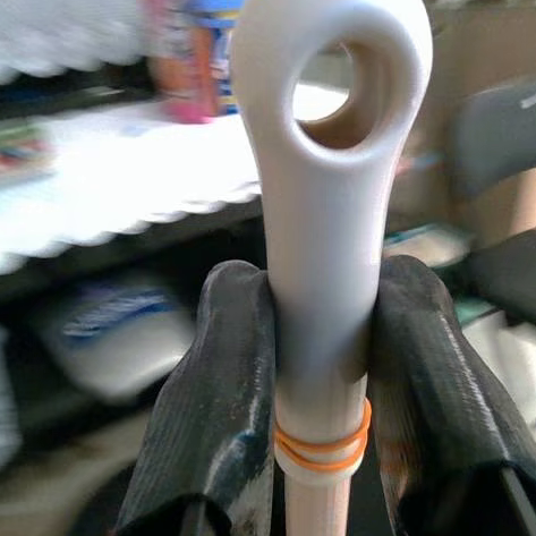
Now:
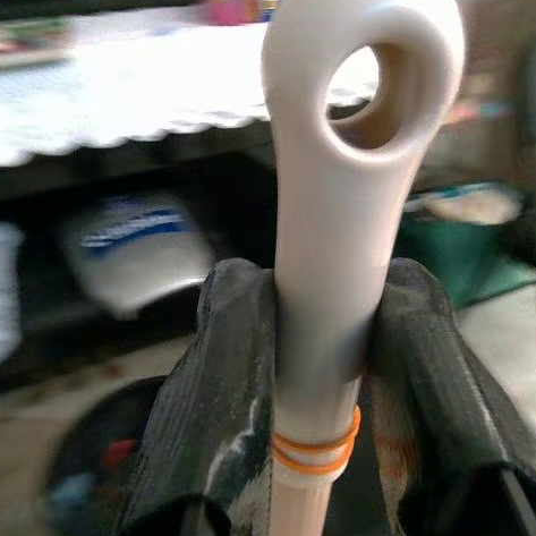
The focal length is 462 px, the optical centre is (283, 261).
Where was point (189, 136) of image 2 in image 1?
[173, 224]
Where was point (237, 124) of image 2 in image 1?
[212, 209]
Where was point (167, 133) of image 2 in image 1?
[149, 223]
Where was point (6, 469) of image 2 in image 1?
out of view
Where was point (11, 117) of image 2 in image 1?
[2, 227]
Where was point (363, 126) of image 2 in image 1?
on the gripper
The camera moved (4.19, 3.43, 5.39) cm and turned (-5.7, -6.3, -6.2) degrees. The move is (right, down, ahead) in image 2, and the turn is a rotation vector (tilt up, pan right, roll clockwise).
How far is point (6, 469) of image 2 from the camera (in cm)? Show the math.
In image 1: out of view, so can't triangulate
Depth ≈ 91.9 cm
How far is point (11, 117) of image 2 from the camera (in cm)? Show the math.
In image 1: (2, 227)
Lens distortion: small
With the camera's turn undone = (2, 227) rotated by (5.7, 6.3, 6.2) degrees = (71, 157)
Disparity in x = 71 − 11 = 60 px
Pixels from centre = 71 − 283 = -212 px
Depth = (focal length × move right − pixels from centre × move ahead) ÷ disparity = (462 × 4.19 − (-212) × 5.39) ÷ 60 = (1935.78 − (-1142.68)) ÷ 60 = 3078.46 ÷ 60 = 51.3 cm
